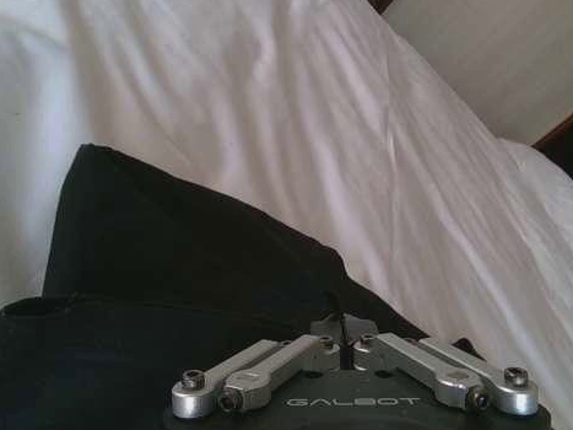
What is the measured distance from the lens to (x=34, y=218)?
0.228 meters

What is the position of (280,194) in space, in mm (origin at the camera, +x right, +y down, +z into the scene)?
(-4, -16, 397)

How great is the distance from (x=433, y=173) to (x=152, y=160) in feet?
1.670

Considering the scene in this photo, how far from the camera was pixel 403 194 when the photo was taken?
553 millimetres

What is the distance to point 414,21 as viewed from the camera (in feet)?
10.534

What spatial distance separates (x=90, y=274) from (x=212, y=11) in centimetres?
40.5

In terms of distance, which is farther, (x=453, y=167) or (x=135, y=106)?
(x=453, y=167)

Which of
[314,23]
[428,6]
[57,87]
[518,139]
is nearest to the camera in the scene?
[57,87]

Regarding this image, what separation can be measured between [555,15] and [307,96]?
3245 mm

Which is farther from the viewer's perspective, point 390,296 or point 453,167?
point 453,167

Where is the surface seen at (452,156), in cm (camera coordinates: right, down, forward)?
(30.2, -10.6, 86.7)

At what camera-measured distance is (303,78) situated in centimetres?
61.2

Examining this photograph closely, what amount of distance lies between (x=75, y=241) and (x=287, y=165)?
23.6cm

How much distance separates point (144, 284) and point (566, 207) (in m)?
1.320

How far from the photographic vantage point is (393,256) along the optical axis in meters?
0.452

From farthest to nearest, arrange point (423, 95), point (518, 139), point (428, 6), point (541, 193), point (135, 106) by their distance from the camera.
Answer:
point (518, 139)
point (428, 6)
point (541, 193)
point (423, 95)
point (135, 106)

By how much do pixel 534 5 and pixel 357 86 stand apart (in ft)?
9.839

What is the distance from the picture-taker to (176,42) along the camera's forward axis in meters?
0.430

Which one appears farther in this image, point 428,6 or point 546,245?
point 428,6

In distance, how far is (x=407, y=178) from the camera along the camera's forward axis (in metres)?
0.615

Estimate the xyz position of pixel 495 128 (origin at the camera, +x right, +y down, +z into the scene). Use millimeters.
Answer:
(1548, -641, 3504)

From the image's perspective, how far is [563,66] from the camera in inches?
126.70

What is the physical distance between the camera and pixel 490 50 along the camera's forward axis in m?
3.238
